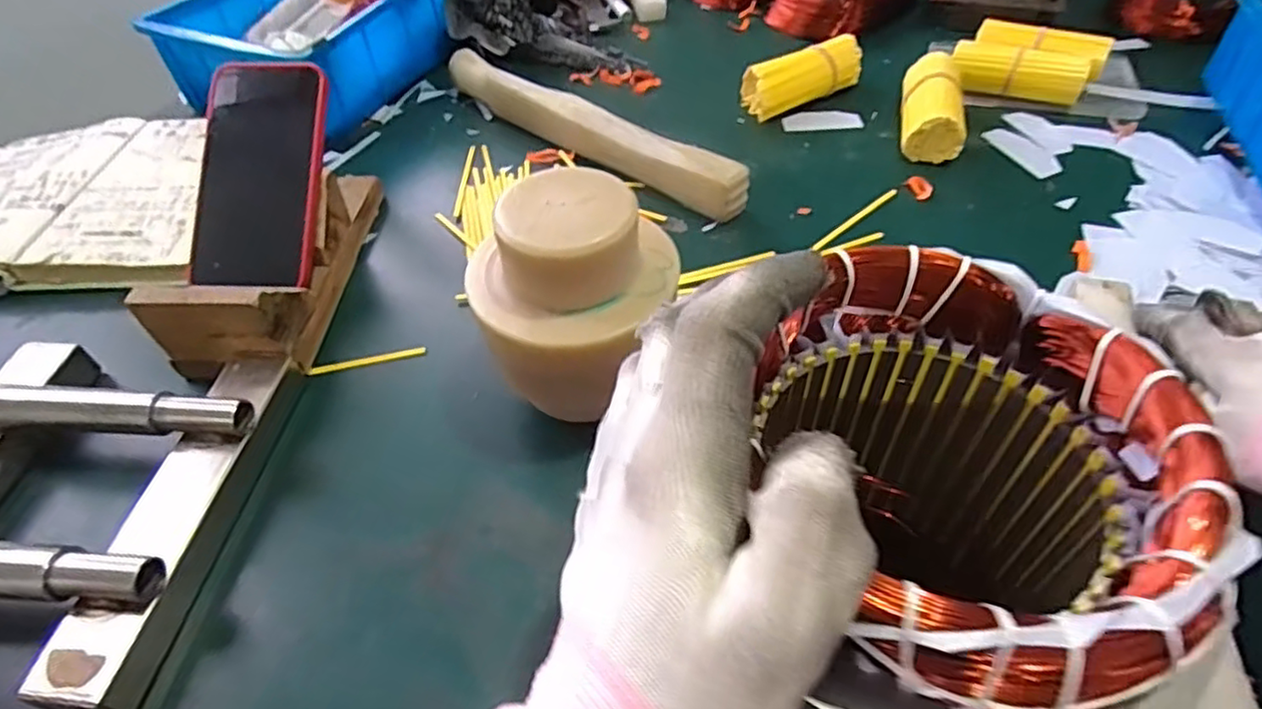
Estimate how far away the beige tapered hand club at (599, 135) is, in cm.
58.3
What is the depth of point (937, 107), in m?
0.553
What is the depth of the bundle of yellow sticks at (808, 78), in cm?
62.3
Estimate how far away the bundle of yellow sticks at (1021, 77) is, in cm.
60.2
